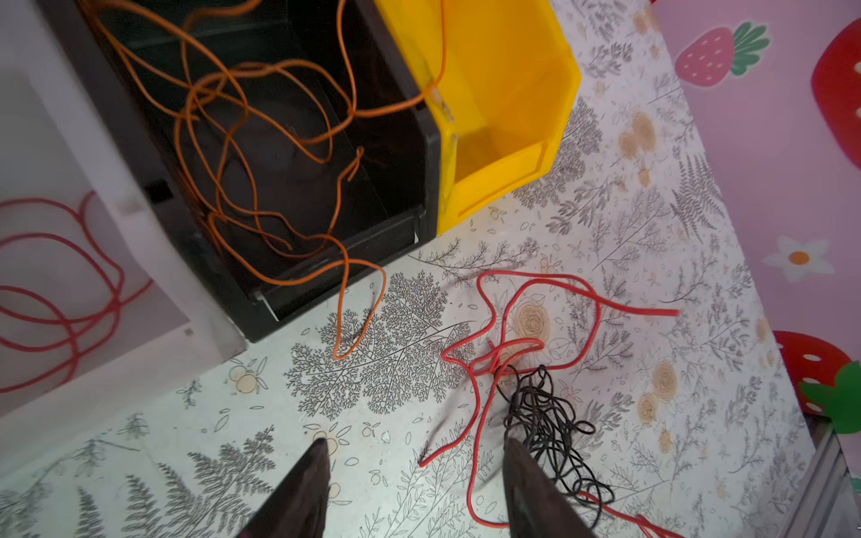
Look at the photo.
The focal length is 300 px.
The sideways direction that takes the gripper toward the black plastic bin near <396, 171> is left.
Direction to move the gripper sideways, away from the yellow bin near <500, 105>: left.
